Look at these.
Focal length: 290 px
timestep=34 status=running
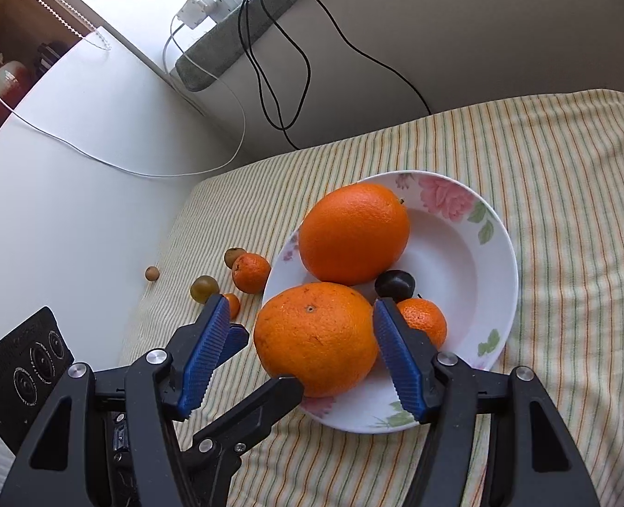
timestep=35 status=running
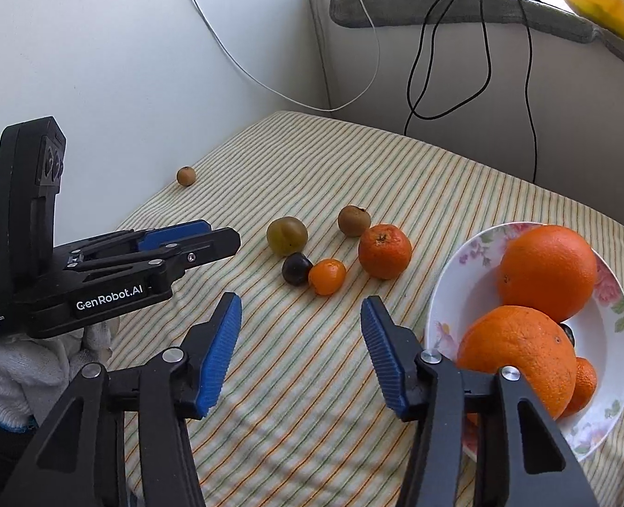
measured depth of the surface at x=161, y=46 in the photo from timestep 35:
24.8 cm
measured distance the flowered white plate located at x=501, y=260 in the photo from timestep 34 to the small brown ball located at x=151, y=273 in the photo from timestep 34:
47.9 cm
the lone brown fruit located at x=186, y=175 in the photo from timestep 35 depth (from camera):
32.9 cm
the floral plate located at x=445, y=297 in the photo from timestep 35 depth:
16.3 cm
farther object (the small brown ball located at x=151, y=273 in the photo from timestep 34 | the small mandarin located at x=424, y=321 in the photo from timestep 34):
the small brown ball
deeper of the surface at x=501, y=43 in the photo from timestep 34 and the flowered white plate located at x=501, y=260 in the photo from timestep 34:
the surface at x=501, y=43 in the photo from timestep 34
